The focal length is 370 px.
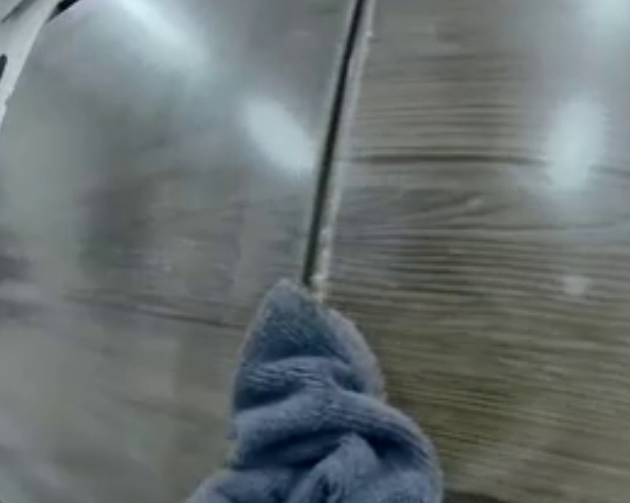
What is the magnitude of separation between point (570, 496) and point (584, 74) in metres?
0.123

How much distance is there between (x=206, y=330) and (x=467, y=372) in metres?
0.096

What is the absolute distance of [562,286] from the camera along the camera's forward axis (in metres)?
0.084

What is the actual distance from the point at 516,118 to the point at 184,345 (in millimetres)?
141

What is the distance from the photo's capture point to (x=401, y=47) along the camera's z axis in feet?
0.418

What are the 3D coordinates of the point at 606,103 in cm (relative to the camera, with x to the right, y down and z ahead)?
(8.3, -4.9, 9.0)

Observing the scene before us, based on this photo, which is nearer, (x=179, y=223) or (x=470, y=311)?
(x=470, y=311)

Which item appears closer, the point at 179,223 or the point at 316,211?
the point at 316,211

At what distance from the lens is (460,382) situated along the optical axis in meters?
0.089

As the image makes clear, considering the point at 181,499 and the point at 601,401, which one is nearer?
the point at 601,401

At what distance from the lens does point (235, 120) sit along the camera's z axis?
0.157 meters

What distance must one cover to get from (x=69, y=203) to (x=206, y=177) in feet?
0.377

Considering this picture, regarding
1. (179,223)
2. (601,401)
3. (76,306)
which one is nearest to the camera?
(601,401)

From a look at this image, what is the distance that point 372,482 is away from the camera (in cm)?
8.0

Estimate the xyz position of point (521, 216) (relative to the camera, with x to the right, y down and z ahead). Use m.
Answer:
(0.056, -0.012, 0.094)

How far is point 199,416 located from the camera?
0.425 feet

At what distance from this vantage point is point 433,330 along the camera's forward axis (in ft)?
0.317

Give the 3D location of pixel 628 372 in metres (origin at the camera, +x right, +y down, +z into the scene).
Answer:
(0.079, 0.026, 0.069)

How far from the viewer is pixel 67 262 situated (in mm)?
197

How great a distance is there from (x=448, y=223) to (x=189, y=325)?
103 millimetres

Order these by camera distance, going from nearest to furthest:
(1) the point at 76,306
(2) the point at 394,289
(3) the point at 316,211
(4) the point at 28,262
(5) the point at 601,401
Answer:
(5) the point at 601,401
(2) the point at 394,289
(3) the point at 316,211
(1) the point at 76,306
(4) the point at 28,262

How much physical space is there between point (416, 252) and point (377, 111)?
52 mm

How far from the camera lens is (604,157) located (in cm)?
8.7
